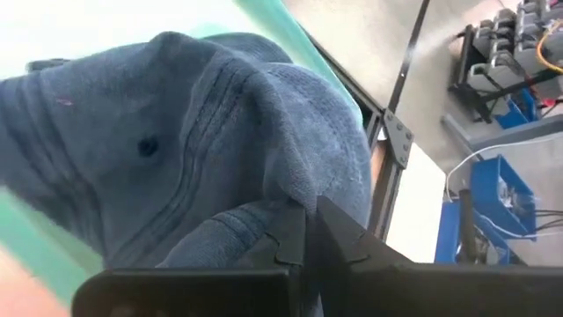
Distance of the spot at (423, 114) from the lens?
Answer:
I'd say 213.9 cm.
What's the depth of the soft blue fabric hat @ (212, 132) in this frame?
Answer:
Approximately 12.2 cm.
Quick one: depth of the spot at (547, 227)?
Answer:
Maybe 228.1 cm.
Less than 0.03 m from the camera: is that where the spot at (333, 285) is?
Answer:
no
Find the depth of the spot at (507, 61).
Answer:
Depth: 212.1 cm.
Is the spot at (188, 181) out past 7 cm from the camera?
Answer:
yes
